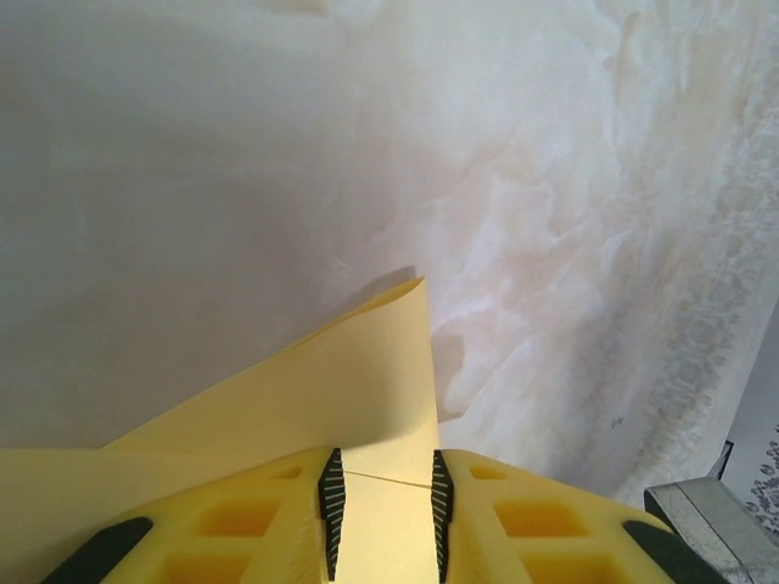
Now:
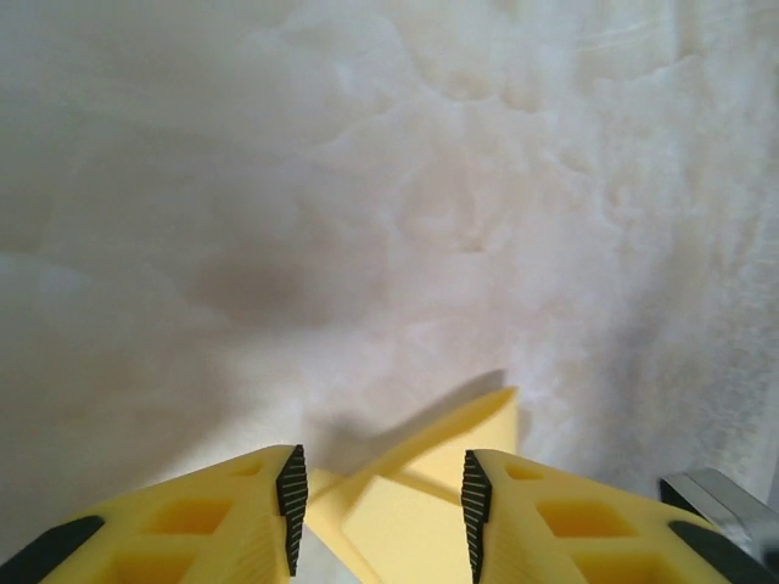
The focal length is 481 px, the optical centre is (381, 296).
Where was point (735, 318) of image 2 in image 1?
[744, 192]
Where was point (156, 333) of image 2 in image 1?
out of view
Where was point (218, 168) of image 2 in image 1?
out of view
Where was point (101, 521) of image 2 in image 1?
on the gripper
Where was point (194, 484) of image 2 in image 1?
on the gripper
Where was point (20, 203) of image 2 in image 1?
out of view
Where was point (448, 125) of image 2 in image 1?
out of view
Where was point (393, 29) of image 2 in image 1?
out of view
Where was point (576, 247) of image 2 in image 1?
[536, 52]
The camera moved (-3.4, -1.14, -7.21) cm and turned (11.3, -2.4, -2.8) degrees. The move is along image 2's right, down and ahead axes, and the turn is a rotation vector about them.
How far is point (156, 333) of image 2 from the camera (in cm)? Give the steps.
In image 1: out of view, so can't triangulate
Estimated depth ≈ 9.0 cm
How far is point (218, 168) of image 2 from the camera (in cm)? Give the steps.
In image 1: out of view, so can't triangulate
Estimated depth ≈ 9.2 cm
